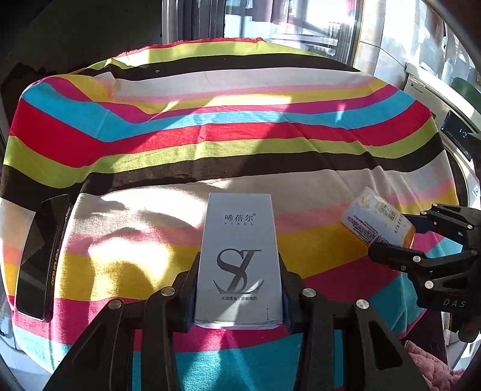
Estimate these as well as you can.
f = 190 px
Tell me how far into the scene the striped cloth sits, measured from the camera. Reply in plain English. 12.4 inches or so.
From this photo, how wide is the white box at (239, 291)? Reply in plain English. It's about 1.7 inches across.
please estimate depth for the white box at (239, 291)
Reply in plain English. Around 3.4 inches.
